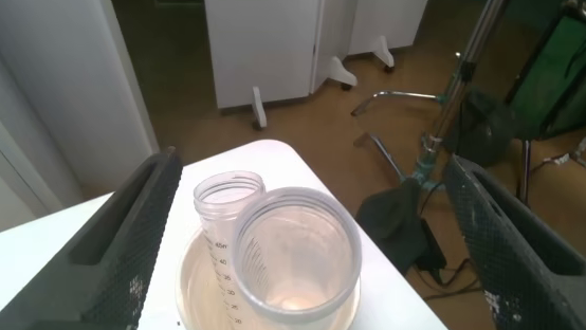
The point at (x=79, y=104) from the point at (x=271, y=133), distance (centimeters)? Roughly is fine. Spell it out.
Sixty-nine centimetres

Who's farther from the camera here, the point at (x=298, y=202) or the point at (x=271, y=133)?
The point at (x=271, y=133)

Estimate how far from the lens the point at (x=79, y=104) is. (Unit: centimeters) Roughly is fine. Spell it out.
Eighty-six centimetres

Give the depth of the point at (x=489, y=164) relative to the camera. (Unit: centimeters) Roughly is fine. Spell it out.
One hundred thirty-one centimetres

If I drew a straight line from the point at (x=212, y=136) to the point at (x=222, y=60), how long would it be (centimeters)? Roughly is fine. Spell it out.
Thirty centimetres

Can you estimate how far the point at (x=298, y=202) is from the point at (x=489, y=164) (centimeters)? Roughly is fine. Spell it out.
One hundred thirty-six centimetres

